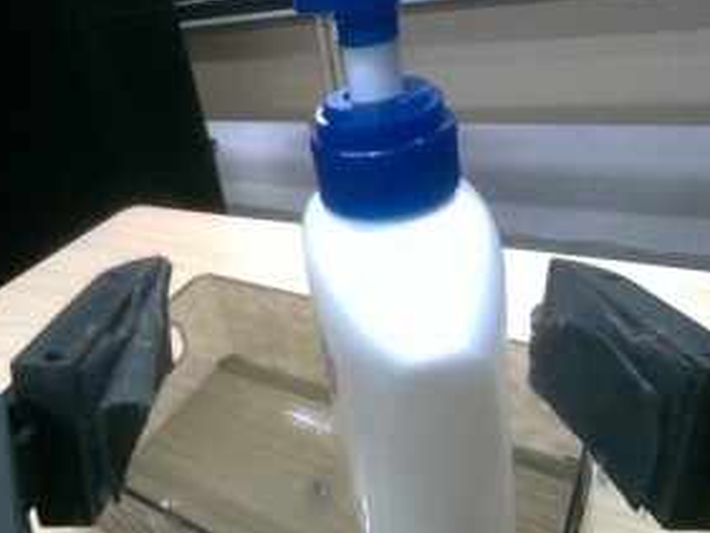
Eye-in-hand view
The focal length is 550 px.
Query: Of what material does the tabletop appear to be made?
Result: Light-coloured wood or wood laminate.
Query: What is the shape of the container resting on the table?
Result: The container is roughly rectangular with rounded corners.
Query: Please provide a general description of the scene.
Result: A white bottle with a blue pump top stands upright between the two dark jaws of a gripper. Behind and below it, a translucent brownish container rests on a light wooden surface. The background includes a dark area on the left and grey and beige surfaces beyond the table.
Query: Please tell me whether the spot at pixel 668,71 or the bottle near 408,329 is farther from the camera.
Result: spot at pixel 668,71
